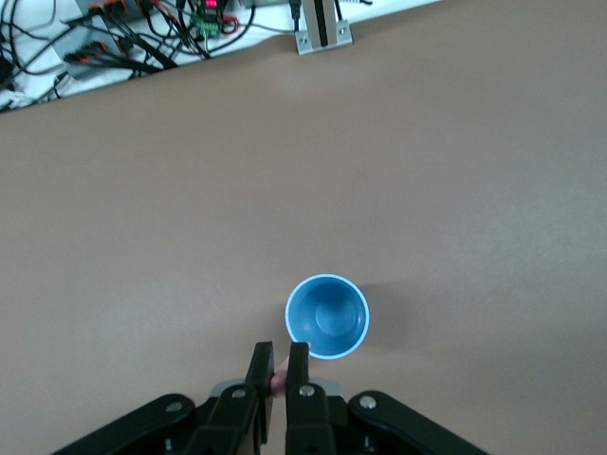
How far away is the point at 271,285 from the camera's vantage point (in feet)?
1.521

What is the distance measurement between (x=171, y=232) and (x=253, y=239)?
0.119 meters

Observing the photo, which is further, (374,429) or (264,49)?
(264,49)

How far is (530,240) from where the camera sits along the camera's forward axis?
0.429 m

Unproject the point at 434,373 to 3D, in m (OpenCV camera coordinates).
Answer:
(0.146, 0.164, 0.412)

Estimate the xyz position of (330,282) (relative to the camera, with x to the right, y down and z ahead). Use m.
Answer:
(0.025, 0.054, 0.370)

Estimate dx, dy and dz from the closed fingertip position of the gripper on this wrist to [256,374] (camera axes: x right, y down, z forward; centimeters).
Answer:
(-0.7, -0.7, -3.2)

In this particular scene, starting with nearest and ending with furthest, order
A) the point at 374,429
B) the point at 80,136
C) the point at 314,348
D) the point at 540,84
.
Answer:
the point at 374,429
the point at 314,348
the point at 540,84
the point at 80,136

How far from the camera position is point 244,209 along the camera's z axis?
0.495 m

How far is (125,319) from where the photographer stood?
48.4cm

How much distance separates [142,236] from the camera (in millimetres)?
509

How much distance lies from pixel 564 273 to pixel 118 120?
2.106 feet

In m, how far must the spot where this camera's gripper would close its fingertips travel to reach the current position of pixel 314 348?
0.215

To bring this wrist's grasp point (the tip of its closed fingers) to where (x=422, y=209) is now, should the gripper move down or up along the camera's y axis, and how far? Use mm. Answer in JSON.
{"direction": "up", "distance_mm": 84}

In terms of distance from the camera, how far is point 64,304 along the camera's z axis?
50.3 centimetres

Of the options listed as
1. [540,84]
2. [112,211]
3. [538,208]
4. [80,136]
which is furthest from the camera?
[80,136]

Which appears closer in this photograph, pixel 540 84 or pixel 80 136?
pixel 540 84

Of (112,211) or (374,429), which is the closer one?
(374,429)

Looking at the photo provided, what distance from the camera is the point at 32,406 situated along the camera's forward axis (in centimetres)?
47.5

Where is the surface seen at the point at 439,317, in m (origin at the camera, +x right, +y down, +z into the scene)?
(0.155, 0.103, 0.425)

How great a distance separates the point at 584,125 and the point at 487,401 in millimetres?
353

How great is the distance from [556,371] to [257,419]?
1.339 feet

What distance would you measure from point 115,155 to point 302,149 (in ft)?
0.936

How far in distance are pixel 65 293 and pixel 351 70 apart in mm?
508

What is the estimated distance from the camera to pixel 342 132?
49.8 cm

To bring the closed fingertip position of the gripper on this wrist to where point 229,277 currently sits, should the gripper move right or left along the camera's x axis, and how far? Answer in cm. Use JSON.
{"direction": "left", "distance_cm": 8.7}

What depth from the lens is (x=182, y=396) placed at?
11.4cm
